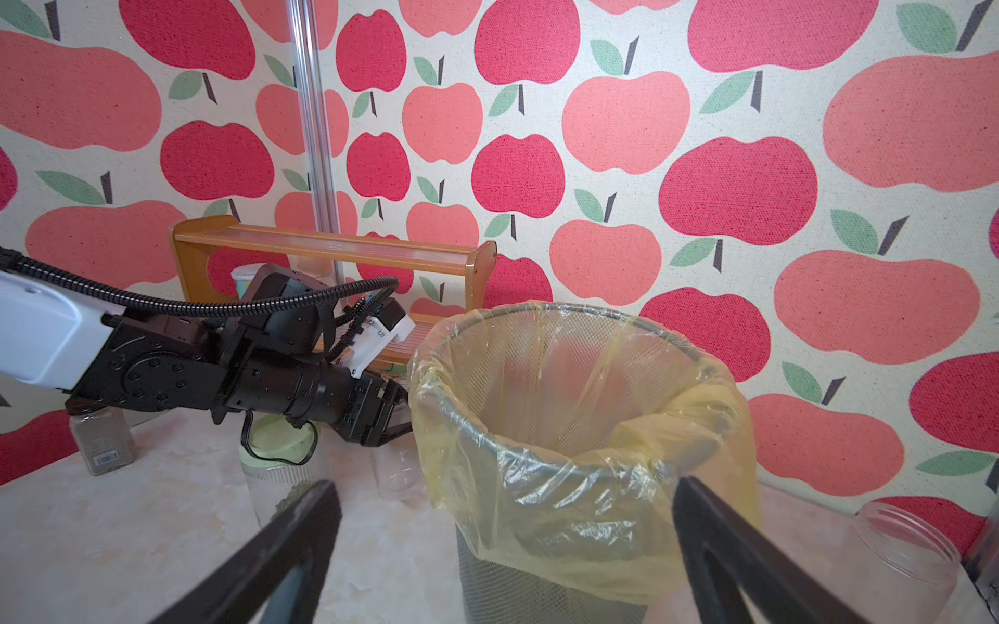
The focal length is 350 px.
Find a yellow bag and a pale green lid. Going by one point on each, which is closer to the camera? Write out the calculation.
Yellow bag: pixel (568, 421), depth ≈ 41.8 cm
Pale green lid: pixel (278, 449), depth ≈ 37.2 cm
Comparison: 37.2 < 41.8
Closer to the camera: pale green lid
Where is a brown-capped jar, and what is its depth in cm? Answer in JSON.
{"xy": [103, 443], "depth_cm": 48.8}
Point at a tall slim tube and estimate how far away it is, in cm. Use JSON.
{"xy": [903, 551], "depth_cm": 25.8}
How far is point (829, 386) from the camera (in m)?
0.50
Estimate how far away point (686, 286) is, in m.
0.56
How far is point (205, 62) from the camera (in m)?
0.63
